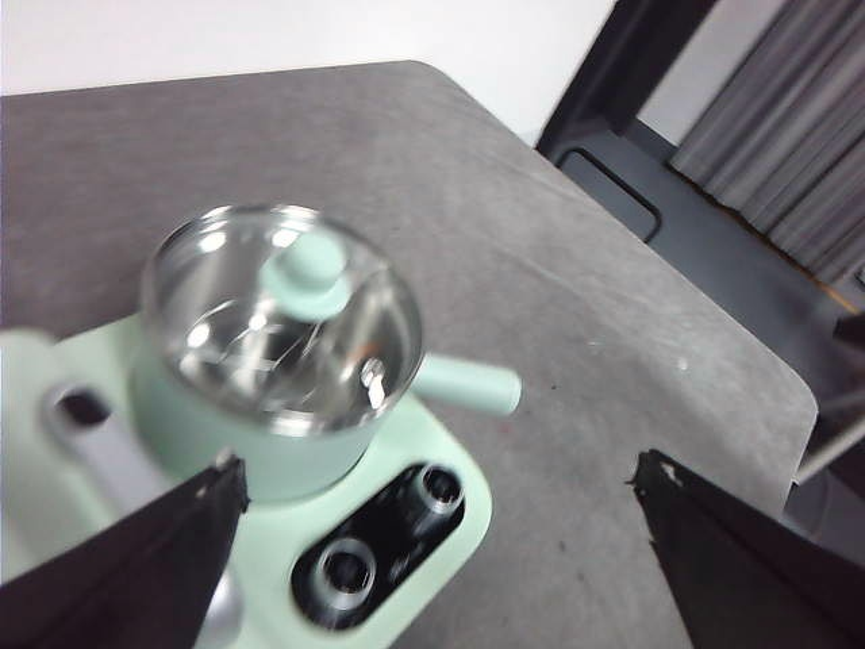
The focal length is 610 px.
[request] How far off is the pot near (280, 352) from whoever took this picture in mm? Just the number.
[reply] 333
[request] Align with the pot: left or right?
[reply] left
